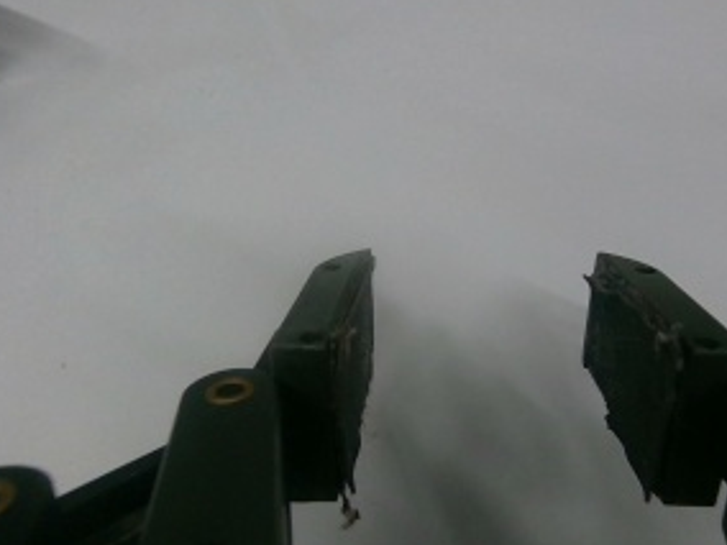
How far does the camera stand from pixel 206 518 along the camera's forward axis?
0.171 feet

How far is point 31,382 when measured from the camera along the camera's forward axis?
122mm

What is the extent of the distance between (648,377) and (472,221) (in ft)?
0.264

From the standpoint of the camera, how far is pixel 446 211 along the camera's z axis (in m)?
0.151

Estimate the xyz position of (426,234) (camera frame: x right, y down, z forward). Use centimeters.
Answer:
(1.7, -1.0, 14.6)

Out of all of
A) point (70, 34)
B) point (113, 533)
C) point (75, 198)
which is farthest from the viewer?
point (70, 34)

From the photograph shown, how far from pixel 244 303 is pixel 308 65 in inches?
3.73

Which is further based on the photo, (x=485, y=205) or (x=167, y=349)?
(x=485, y=205)

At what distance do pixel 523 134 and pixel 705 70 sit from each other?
86 millimetres

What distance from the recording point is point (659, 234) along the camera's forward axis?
0.481 feet

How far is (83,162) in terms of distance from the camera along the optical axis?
158 millimetres

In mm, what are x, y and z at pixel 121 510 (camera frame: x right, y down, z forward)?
(-27, 27, 65)

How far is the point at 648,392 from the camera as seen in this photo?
0.074 m

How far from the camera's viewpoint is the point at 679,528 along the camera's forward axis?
103mm

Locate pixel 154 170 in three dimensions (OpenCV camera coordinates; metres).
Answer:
(-0.056, -0.028, 0.158)

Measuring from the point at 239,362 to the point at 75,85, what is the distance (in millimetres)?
110

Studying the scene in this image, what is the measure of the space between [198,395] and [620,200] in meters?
0.131

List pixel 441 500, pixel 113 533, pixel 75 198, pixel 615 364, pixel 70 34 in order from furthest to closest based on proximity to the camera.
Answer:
pixel 70 34, pixel 75 198, pixel 441 500, pixel 615 364, pixel 113 533

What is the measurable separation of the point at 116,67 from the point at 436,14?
0.374 ft

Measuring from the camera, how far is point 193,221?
0.485ft

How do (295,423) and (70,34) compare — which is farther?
(70,34)

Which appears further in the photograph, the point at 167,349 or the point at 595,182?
the point at 595,182

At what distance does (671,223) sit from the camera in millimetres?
149
